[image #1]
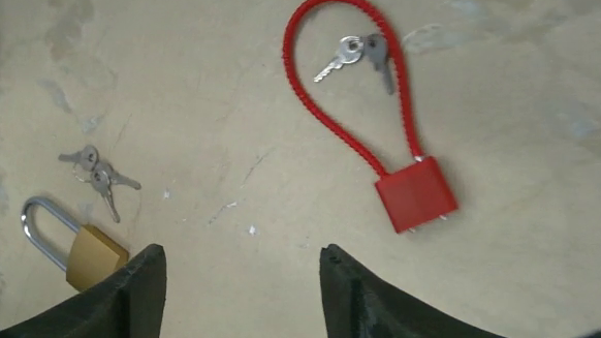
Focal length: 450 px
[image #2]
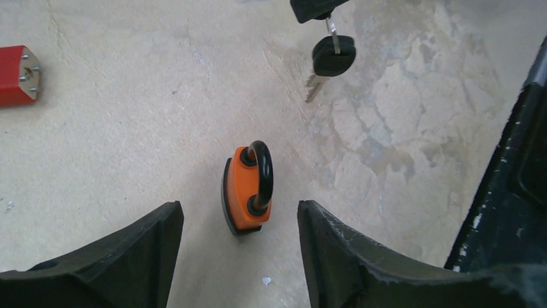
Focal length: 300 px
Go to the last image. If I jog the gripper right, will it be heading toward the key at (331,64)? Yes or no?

Yes.

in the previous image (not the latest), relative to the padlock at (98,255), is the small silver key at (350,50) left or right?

Right.

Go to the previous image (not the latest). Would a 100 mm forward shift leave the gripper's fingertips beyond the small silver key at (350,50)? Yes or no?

No.

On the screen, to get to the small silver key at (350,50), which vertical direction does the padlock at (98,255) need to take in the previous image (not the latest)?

Up.

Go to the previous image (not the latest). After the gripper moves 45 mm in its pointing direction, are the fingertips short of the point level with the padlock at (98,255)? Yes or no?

Yes.

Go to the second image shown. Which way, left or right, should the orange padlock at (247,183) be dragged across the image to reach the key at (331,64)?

Right.

